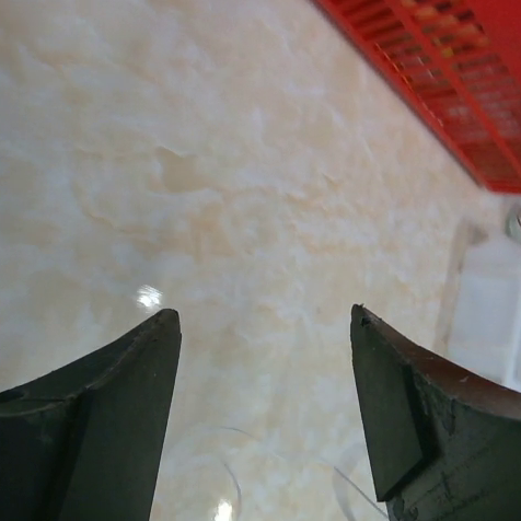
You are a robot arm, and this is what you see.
1. Would moving the gripper 100 mm in its pointing direction leave it still before the red basket located at (x=504, y=76)? Answer yes or no.
Yes.
2. On which side, left or right, of the fingers is the red basket located at (x=504, y=76)?
Right.
